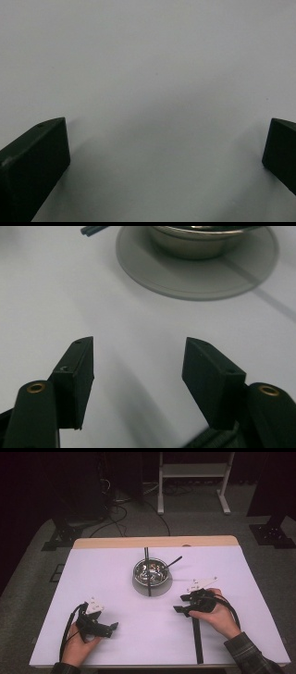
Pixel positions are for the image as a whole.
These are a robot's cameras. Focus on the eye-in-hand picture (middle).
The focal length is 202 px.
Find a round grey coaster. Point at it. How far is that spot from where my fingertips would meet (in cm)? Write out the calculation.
Where the fingertips would meet: at (135, 349), depth ~ 11.2 cm
Round grey coaster: at (201, 277), depth ~ 18.0 cm
Forward = object depth - fingertip depth = 18.0 - 11.2 = 6.8 cm
Right of the fingertips ~ 6.5 cm
Down from the fingertips ~ -6.0 cm
Distance = sqrt(forward**2 + right**2 + down**2) = sqrt(6.8**2 + 6.5**2 + (-6.0)**2) = 11.2 cm
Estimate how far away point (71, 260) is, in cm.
21.5
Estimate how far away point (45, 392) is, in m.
0.063
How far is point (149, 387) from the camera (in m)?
0.140
